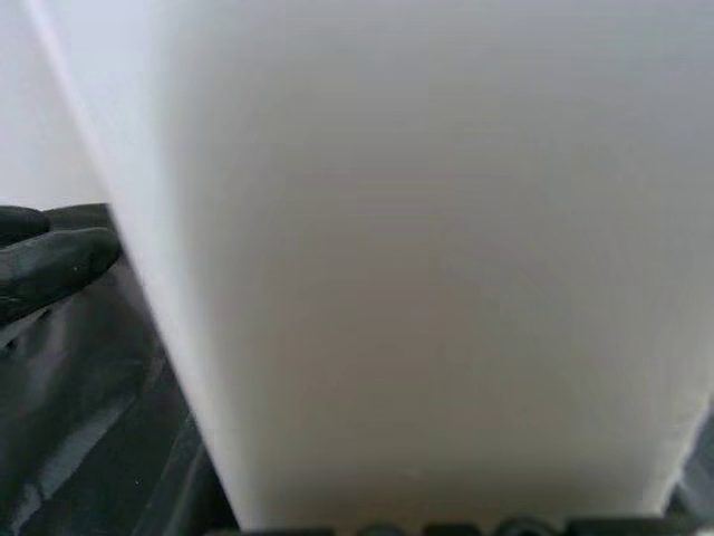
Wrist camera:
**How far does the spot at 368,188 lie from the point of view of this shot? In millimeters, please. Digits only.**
59

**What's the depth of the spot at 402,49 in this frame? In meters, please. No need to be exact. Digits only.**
0.07

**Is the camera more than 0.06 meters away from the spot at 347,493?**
Yes

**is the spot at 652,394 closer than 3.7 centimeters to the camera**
No

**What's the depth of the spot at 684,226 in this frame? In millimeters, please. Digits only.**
68

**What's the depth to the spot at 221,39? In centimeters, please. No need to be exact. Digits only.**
7

